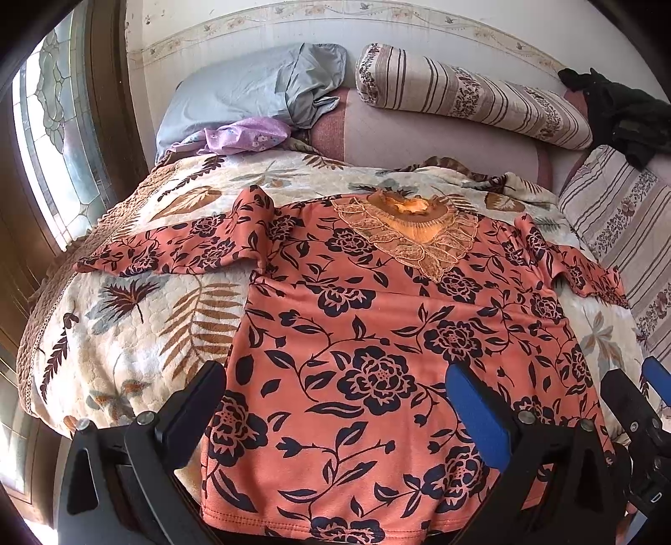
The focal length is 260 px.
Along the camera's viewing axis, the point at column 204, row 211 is 44 centimeters out.
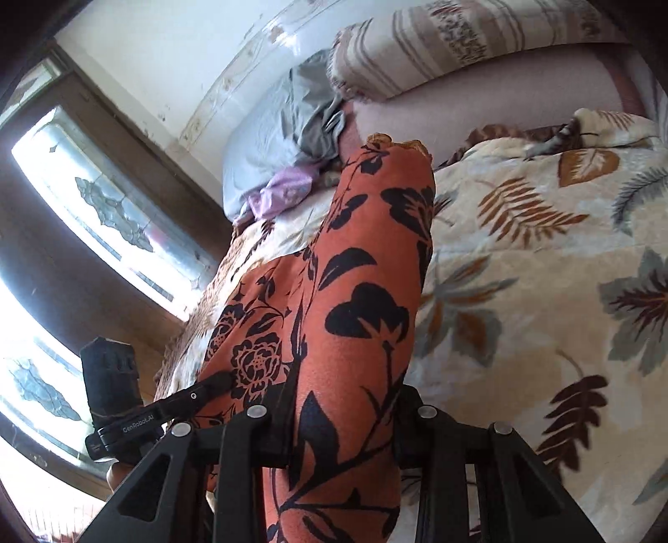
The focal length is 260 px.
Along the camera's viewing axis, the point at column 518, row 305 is 21 centimeters out.
